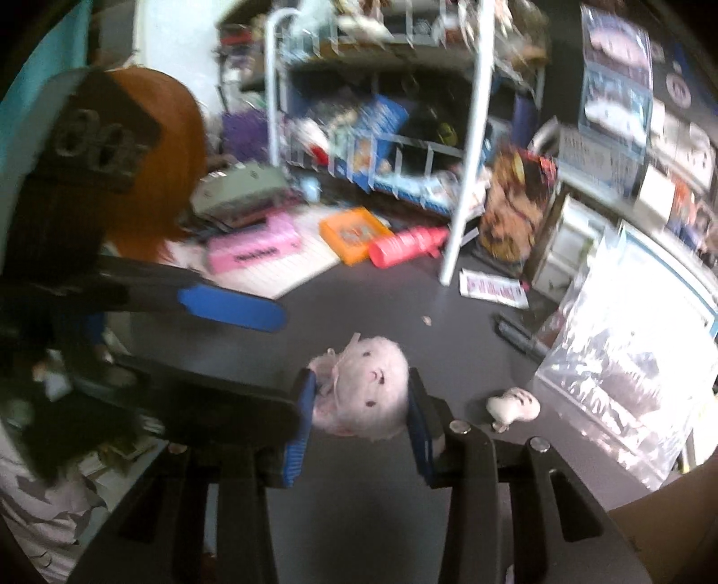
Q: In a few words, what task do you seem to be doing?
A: Picking up a small plush toy
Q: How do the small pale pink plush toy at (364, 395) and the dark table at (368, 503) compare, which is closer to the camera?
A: the small pale pink plush toy
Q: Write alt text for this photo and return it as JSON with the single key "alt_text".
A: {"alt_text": "Gripper jaws holding a small pale pink plush toy above a dark desk, with a cluttered rack behind."}
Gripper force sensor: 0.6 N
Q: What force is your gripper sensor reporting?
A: My gripper force sensor is reporting 0.6 N.
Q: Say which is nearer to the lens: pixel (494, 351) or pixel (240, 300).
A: pixel (240, 300)
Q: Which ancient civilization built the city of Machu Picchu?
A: Machu Picchu was built by the Inca, in the 15th century.
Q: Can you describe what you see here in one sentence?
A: A black gripper with blue pads holds a small pale pink plush toy over a dark, cluttered desk with a white-framed rack and many small items around it.
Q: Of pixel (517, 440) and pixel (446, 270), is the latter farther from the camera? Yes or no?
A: yes
